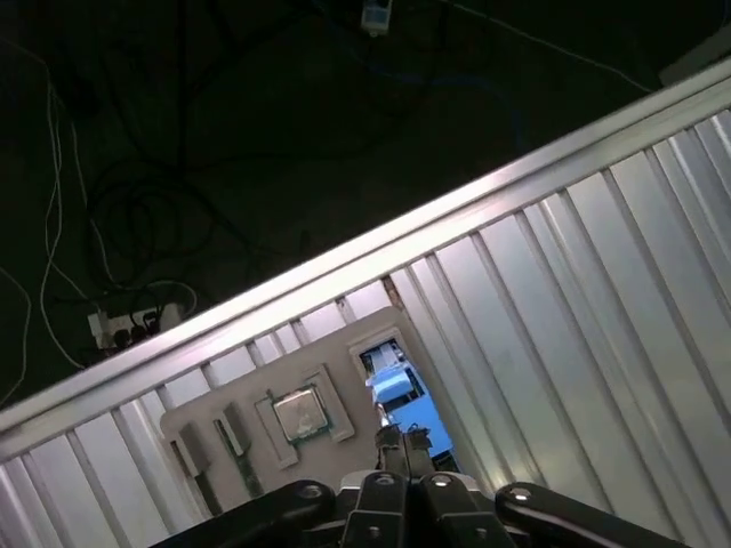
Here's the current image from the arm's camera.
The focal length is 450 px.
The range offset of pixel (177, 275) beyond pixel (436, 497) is 107 cm.
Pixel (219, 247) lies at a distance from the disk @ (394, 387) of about 106 cm.
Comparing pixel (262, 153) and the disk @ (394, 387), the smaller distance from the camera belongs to the disk @ (394, 387).
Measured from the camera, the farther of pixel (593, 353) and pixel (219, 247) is pixel (219, 247).
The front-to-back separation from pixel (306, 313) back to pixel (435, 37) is 83 cm.
